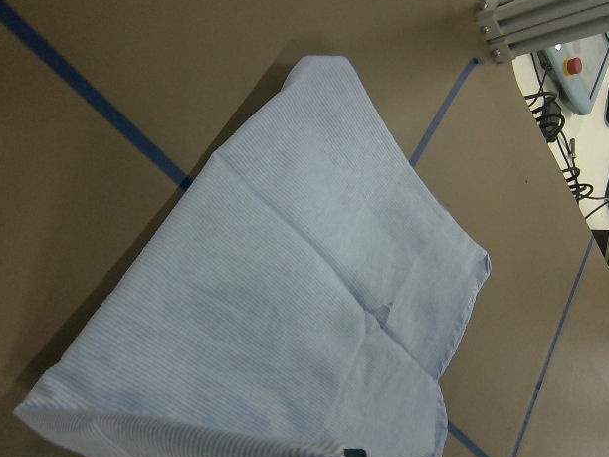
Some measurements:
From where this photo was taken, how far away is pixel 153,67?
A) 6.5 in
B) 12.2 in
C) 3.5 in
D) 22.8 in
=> B)
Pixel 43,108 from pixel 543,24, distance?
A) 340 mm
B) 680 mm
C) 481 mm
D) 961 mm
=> C)
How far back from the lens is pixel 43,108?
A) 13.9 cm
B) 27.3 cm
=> B)
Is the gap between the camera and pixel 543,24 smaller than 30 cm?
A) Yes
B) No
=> B)
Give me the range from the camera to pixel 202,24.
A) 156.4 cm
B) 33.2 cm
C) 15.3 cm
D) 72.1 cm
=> B)
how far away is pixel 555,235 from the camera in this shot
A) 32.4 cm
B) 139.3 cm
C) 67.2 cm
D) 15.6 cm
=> C)
